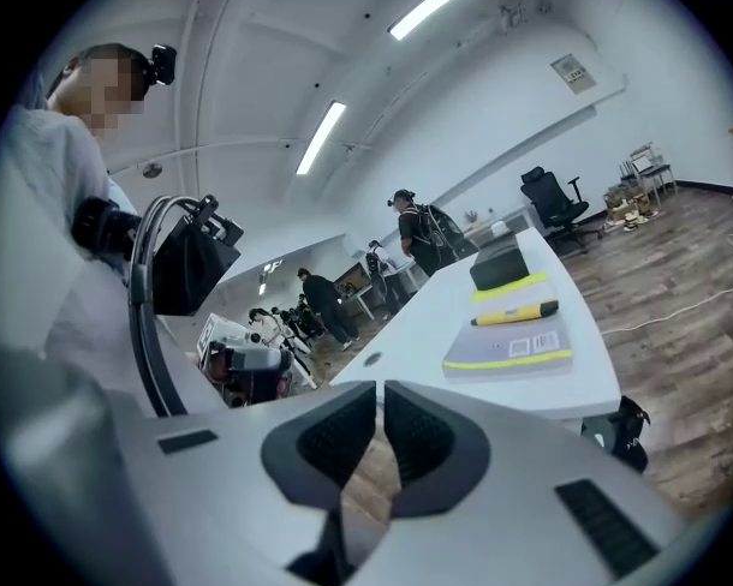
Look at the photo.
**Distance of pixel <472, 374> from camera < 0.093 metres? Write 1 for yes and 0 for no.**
0

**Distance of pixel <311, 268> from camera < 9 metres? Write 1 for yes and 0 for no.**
1

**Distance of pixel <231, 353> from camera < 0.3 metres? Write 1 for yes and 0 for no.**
1

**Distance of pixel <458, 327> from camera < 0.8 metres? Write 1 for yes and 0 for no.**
1

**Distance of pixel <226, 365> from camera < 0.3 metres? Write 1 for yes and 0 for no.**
1

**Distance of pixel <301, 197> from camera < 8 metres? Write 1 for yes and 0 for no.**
1

